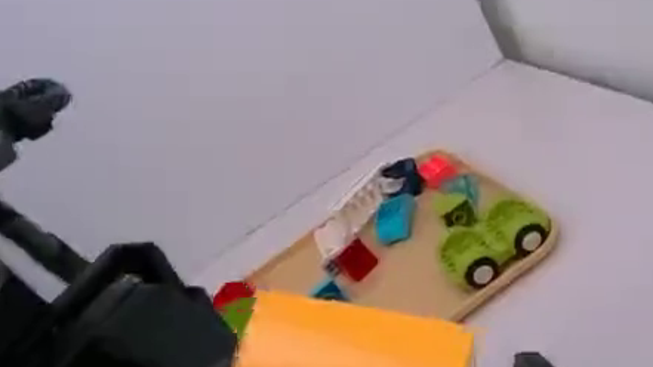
1. At a 28 millimeters opening, is the blue block at pixel (397, 212) narrow enough for the gripper fingers?
A. Yes
B. No
B. No
2. hey, quick one: which side does the green toy car need to scoot toward to be centred horizontally in the picture?
A. right
B. left
B. left
3. For the blue block at pixel (397, 212) to reach the location of the green toy car at pixel (476, 252), what distances along the camera's left/right, up/down and forward/back are needed?
A. 60 millimeters left, then 24 millimeters down, then 130 millimeters back
B. 60 millimeters left, then 24 millimeters up, then 130 millimeters back
C. 60 millimeters right, then 24 millimeters up, then 130 millimeters back
D. 60 millimeters right, then 24 millimeters down, then 130 millimeters back
D. 60 millimeters right, then 24 millimeters down, then 130 millimeters back
